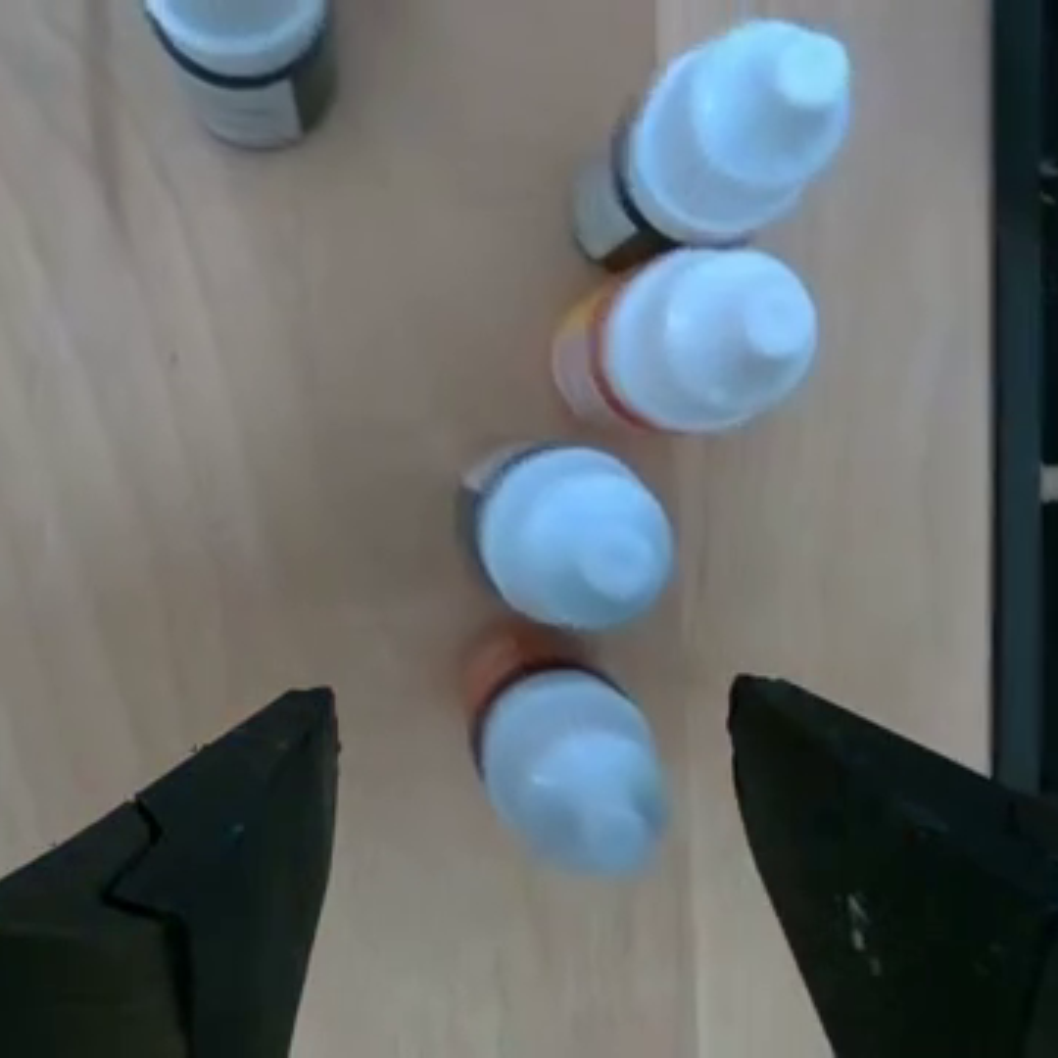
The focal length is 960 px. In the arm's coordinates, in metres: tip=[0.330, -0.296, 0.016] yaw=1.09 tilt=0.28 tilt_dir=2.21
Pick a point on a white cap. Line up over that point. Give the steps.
White cap: pixel (571, 518)
Going straight down, the gripper lands at: (528, 707)
Offset right in the picture ≈ -0.002 m
Offset up in the picture ≈ 0.023 m
Picture right, in the arm's axes = (cos(yaw), sin(yaw)) = (cos(1.09), sin(1.09)) = (0.462, 0.887)
Picture up, in the arm's axes = (-sin(yaw), cos(yaw)) = (-0.887, 0.462)
Move = offset right × picture right + offset up × picture up = -0.002 × (0.462, 0.887) + 0.023 × (-0.887, 0.462) = (-0.021, 0.009) m
Target = tip + move = (0.330, -0.296) + (-0.021, 0.009) = (0.309, -0.287) m
Distance to move = √((-0.021)² + 0.009²) = 0.023 m
Lined up to begin with (within 0.02 m)? 0.023 ≥ 0.02, so no
